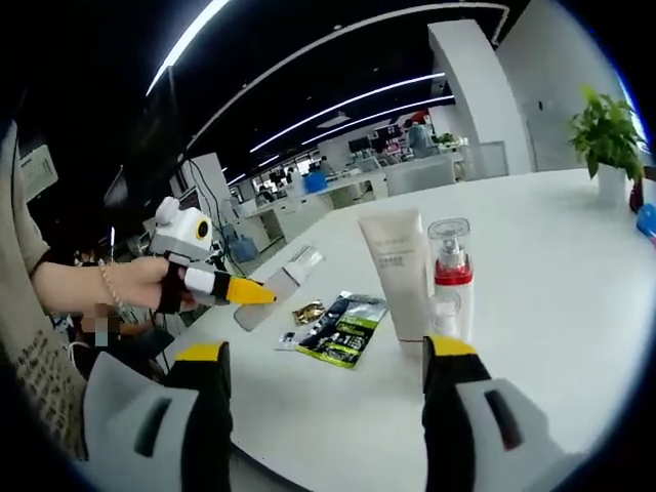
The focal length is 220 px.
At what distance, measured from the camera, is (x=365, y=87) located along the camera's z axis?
3415 millimetres

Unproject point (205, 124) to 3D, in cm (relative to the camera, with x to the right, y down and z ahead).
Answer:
(-207.6, -209.6, 286.7)

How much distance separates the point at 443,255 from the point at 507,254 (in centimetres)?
29.2

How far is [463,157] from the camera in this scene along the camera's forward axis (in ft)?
5.12

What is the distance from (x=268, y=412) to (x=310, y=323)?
0.19 meters

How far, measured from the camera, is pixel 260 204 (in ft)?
12.48

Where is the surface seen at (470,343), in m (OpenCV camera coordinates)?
(0.182, 0.123, 0.204)

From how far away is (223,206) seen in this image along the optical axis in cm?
364.4

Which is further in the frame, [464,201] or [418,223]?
[464,201]

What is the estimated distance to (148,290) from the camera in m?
0.20

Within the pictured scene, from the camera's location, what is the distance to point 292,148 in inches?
200.99

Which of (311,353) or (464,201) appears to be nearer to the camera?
(311,353)

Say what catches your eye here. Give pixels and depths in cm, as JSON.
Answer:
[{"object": "cream tube", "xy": [395, 272], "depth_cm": 19.6}, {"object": "green sachet", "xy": [343, 328], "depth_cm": 33.0}, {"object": "red-collared pump bottle", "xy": [451, 275], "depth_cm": 16.1}, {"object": "small white bottle", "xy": [445, 317], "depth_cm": 13.8}]

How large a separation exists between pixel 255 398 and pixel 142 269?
23.2 cm

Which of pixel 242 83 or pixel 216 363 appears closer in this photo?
pixel 216 363

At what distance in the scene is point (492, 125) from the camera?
1580mm

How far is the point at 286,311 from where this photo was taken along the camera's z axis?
1.466 feet

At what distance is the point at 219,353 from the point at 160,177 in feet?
2.20
